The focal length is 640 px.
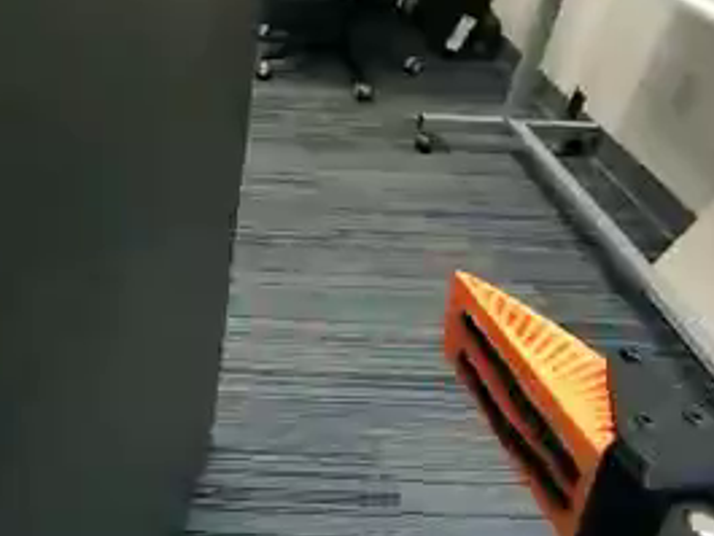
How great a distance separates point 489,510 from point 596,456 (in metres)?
1.148

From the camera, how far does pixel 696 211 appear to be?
73.19 inches

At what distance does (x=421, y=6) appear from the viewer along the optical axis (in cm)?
301.0

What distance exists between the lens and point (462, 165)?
2083 millimetres

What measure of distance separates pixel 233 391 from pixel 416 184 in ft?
3.076

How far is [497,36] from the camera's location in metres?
2.744

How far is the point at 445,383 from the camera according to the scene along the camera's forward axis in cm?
140.2

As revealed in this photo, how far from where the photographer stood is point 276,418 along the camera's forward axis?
1.238 m

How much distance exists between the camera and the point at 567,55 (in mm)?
2346

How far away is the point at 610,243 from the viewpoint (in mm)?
1716

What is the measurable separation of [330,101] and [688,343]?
4.164 ft

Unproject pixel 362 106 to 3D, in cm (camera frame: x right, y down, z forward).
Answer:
(1.9, -57.0, 227.8)

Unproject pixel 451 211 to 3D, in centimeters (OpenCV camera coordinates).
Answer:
(24.4, -16.4, 187.7)

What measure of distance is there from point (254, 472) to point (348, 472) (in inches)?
6.35

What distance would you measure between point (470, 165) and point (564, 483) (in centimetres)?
200.0

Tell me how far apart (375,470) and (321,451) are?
9.3cm

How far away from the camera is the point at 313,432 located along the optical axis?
1.238 m

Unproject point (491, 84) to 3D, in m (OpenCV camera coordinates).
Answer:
(0.506, -0.715, 2.595)
